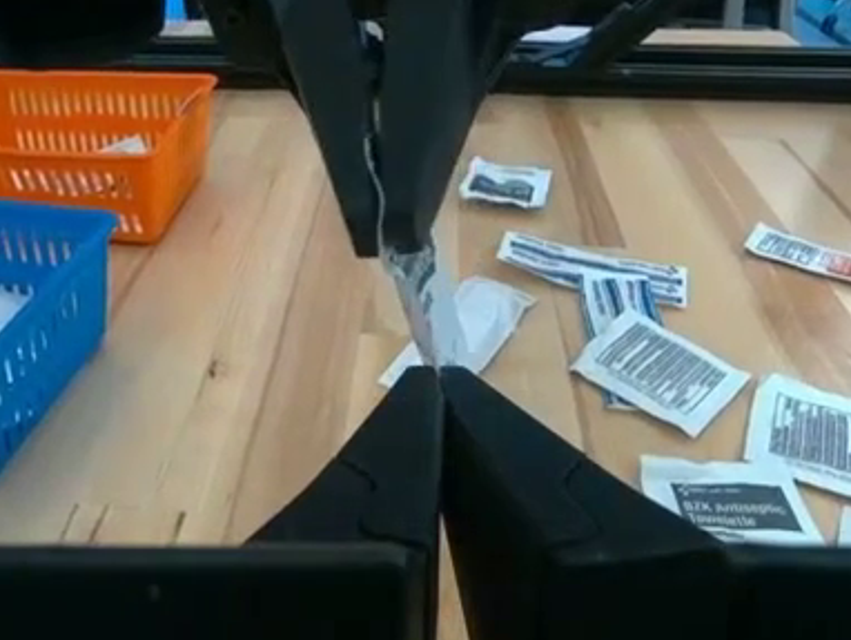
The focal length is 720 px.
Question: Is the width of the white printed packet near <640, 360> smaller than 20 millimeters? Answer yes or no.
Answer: No.

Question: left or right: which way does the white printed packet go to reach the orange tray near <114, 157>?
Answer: Left.

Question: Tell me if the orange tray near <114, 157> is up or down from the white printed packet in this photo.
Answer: Up.

